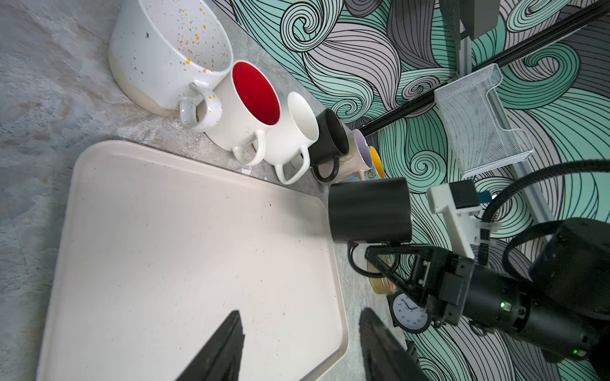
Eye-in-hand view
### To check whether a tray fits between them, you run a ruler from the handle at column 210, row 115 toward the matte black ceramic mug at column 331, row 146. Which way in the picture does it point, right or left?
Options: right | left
right

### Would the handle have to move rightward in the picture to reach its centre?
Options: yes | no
yes

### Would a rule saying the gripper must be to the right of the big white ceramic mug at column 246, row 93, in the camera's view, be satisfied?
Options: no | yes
yes

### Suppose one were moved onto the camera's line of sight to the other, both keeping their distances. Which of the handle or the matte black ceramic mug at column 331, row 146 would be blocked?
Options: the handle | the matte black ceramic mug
the matte black ceramic mug

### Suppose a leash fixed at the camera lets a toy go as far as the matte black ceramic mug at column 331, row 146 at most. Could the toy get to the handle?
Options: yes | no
yes

